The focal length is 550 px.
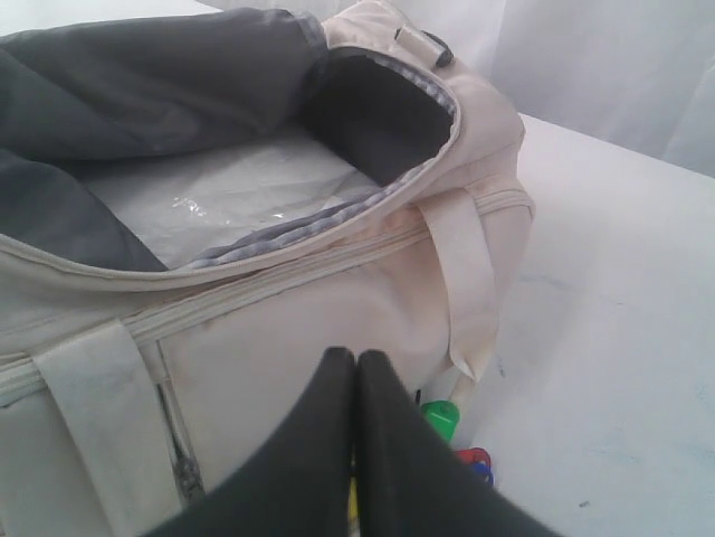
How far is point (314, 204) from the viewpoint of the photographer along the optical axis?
1.437ft

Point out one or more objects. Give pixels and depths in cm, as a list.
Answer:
- key tags (442, 420): 37.5 cm
- pale webbing strap (470, 280): 35.8 cm

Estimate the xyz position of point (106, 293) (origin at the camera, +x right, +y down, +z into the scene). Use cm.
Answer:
(-12.9, 2.5, 28.7)

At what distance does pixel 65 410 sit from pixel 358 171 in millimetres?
285

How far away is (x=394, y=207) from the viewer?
1.105 feet

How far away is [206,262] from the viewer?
0.29m

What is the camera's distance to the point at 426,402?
1.294ft

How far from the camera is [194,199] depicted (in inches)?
17.03

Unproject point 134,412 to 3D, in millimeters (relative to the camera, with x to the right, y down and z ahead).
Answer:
(-111, 83, 277)

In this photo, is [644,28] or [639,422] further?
[644,28]

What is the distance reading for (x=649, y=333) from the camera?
46.2cm

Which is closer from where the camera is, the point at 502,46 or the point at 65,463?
the point at 65,463

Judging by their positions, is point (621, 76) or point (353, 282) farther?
point (621, 76)

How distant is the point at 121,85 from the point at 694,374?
498mm

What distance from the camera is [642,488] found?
373 millimetres

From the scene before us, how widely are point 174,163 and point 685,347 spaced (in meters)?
0.45

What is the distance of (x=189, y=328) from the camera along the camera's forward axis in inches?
11.65

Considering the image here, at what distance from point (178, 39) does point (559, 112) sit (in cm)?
53.9
